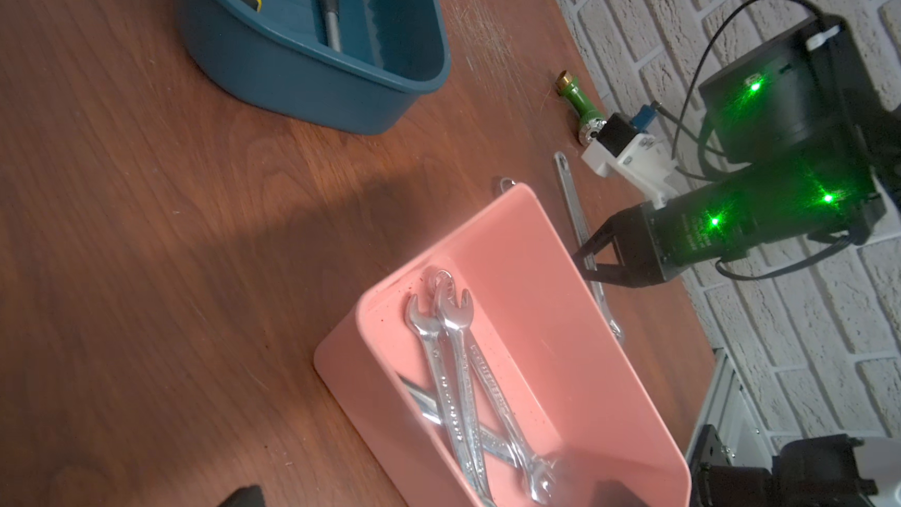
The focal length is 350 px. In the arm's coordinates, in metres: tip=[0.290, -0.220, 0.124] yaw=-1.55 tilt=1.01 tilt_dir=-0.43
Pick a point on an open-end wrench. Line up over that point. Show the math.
Open-end wrench: pixel (455, 316)
Spot straight below the gripper: (309, 468)
Gap right in the picture ≈ 0.091 m
Gap up in the picture ≈ 0.092 m
Picture right, in the arm's axes = (cos(yaw), sin(yaw)) = (cos(-1.55), sin(-1.55)) = (0.021, -1.000)
Picture up, in the arm's axes = (-sin(yaw), cos(yaw)) = (1.000, 0.021)
Move = gap right × picture right + gap up × picture up = 0.091 × (0.021, -1.000) + 0.092 × (1.000, 0.021) = (0.094, -0.089) m
New position = tip + move = (0.290, -0.220) + (0.094, -0.089) = (0.384, -0.309) m
Distance to move = √(0.094² + (-0.089)²) = 0.129 m
Lined up to begin with (within 0.02 m)? 0.129 ≥ 0.02, so no
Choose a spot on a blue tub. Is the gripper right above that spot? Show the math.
Blue tub: pixel (263, 55)
Spot straight below the gripper: (309, 468)
Gap right in the picture ≈ -0.063 m
Gap up in the picture ≈ 0.183 m
Picture right, in the arm's axes = (cos(yaw), sin(yaw)) = (cos(-1.55), sin(-1.55)) = (0.021, -1.000)
Picture up, in the arm's axes = (-sin(yaw), cos(yaw)) = (1.000, 0.021)
Move = gap right × picture right + gap up × picture up = -0.063 × (0.021, -1.000) + 0.183 × (1.000, 0.021) = (0.182, 0.067) m
New position = tip + move = (0.290, -0.220) + (0.182, 0.067) = (0.472, -0.153) m
Distance to move = √(0.182² + 0.067²) = 0.194 m
Lined up (within 0.02 m)? 0.194 ≥ 0.02, so no
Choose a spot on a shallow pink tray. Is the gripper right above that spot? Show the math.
Shallow pink tray: pixel (587, 413)
Spot straight below the gripper: (309, 468)
Gap right in the picture ≈ 0.205 m
Gap up in the picture ≈ 0.032 m
Picture right, in the arm's axes = (cos(yaw), sin(yaw)) = (cos(-1.55), sin(-1.55)) = (0.021, -1.000)
Picture up, in the arm's axes = (-sin(yaw), cos(yaw)) = (1.000, 0.021)
Move = gap right × picture right + gap up × picture up = 0.205 × (0.021, -1.000) + 0.032 × (1.000, 0.021) = (0.036, -0.204) m
New position = tip + move = (0.290, -0.220) + (0.036, -0.204) = (0.326, -0.424) m
Distance to move = √(0.036² + (-0.204)²) = 0.207 m
Lined up (within 0.02 m)? 0.207 ≥ 0.02, so no
